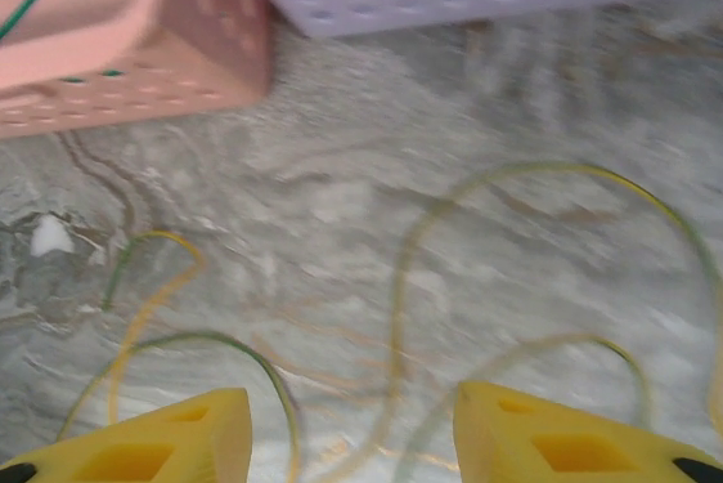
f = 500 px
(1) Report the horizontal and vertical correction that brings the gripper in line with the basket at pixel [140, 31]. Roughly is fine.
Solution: I'd say 48 mm left and 62 mm up.
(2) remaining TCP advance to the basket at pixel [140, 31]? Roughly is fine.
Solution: I'd say 52 mm.
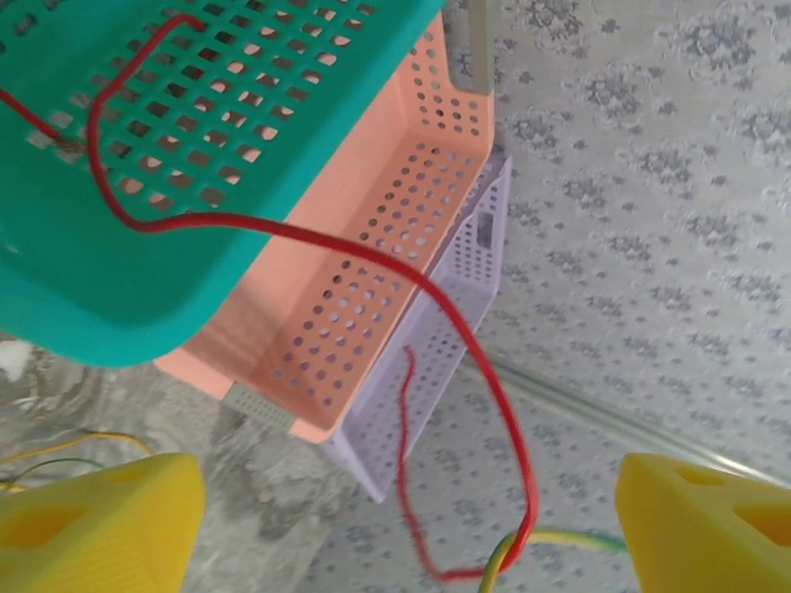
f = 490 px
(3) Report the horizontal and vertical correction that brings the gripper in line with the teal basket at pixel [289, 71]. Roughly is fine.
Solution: I'd say 49 mm left and 70 mm up.
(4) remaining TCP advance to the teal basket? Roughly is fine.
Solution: I'd say 149 mm.
